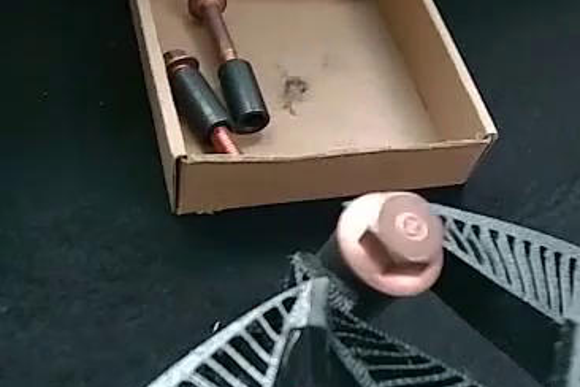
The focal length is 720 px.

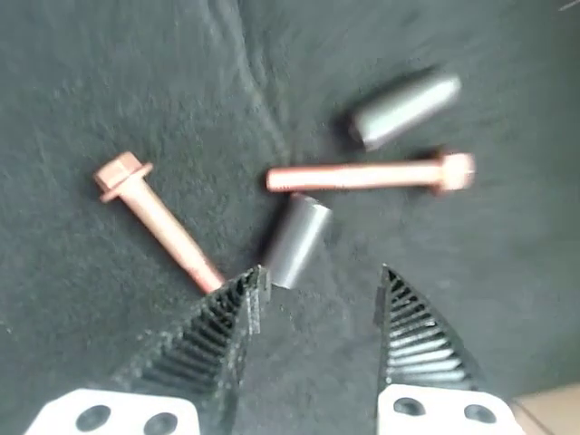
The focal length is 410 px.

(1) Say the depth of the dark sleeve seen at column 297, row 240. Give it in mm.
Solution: 178 mm.
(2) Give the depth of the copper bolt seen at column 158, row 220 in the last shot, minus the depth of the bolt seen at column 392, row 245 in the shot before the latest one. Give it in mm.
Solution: 42 mm.
